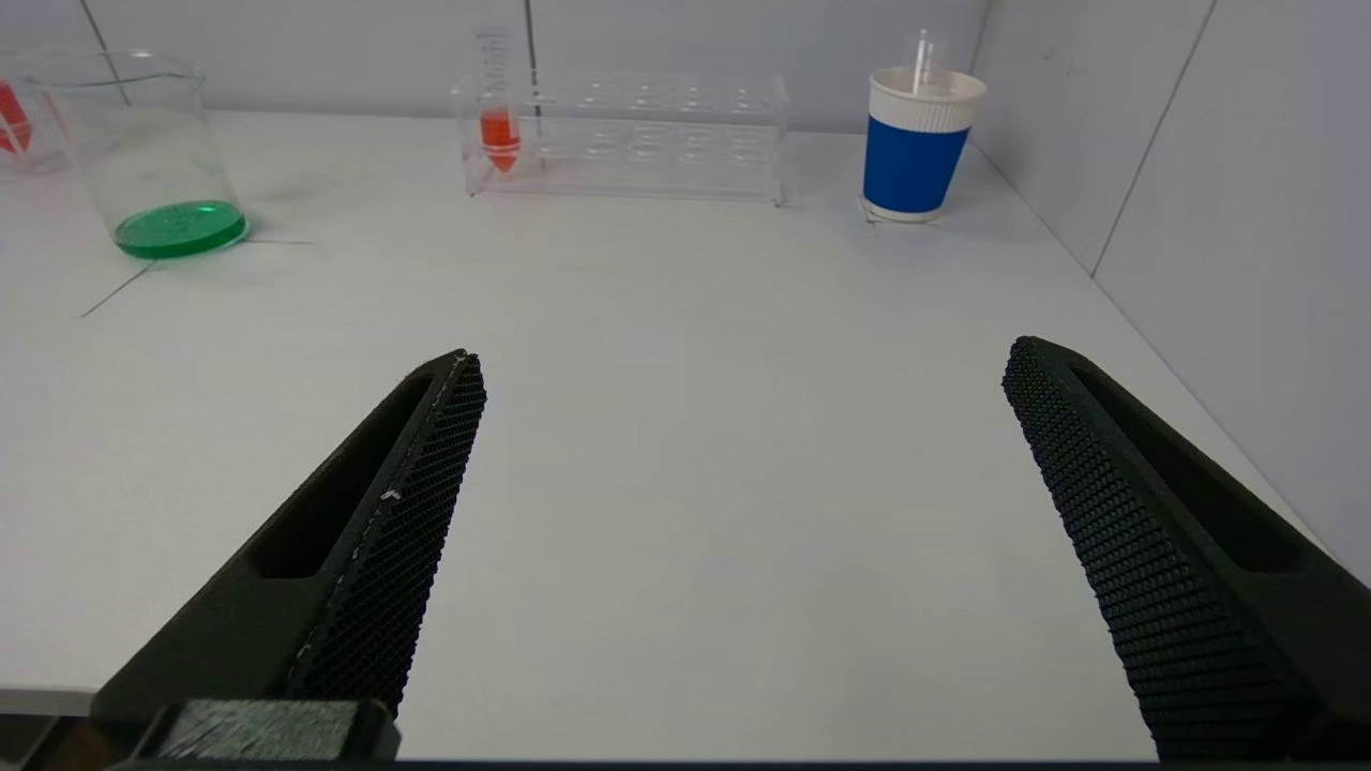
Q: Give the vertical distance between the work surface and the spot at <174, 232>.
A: 17mm
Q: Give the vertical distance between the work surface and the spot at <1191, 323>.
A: 24mm
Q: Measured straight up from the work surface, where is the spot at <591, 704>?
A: 0mm
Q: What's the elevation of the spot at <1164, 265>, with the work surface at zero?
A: 37mm
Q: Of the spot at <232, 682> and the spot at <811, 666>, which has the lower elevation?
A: the spot at <811, 666>
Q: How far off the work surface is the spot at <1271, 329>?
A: 50mm
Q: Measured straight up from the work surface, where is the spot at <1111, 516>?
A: 146mm
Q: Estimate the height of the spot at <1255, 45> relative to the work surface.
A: 147mm
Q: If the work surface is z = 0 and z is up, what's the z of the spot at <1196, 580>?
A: 153mm
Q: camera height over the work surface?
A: 214mm
